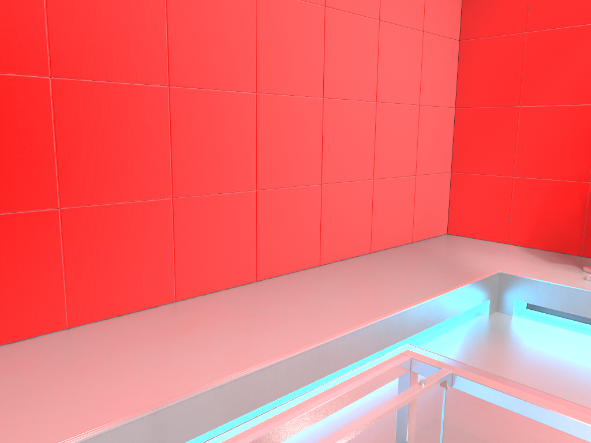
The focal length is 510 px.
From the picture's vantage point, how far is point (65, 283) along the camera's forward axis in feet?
6.78

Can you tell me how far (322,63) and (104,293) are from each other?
171 centimetres

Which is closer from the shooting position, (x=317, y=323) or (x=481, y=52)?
(x=317, y=323)

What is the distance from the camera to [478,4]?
3.75 metres

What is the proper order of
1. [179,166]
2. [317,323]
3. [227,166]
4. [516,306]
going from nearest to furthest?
[317,323]
[179,166]
[227,166]
[516,306]

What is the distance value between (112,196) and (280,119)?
1.01m

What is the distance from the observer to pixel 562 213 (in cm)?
350

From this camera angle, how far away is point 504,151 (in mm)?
3735

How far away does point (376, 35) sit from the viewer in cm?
320

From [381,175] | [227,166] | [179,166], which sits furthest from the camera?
[381,175]

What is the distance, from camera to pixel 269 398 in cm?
183

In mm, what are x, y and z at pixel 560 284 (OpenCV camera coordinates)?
(1450, 342, 2798)

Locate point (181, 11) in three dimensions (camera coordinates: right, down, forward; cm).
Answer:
(-50, -93, 226)

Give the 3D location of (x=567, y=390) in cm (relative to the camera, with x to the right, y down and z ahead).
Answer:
(114, 71, 215)

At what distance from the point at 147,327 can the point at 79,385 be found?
0.50 meters

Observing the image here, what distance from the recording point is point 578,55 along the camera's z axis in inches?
131

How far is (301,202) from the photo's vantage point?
116 inches

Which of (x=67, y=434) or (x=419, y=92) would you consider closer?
(x=67, y=434)

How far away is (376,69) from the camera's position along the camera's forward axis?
10.7ft

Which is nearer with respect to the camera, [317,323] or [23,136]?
[23,136]

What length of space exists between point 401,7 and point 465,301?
1.93 meters

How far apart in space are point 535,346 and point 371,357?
87 cm

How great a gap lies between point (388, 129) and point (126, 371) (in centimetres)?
234
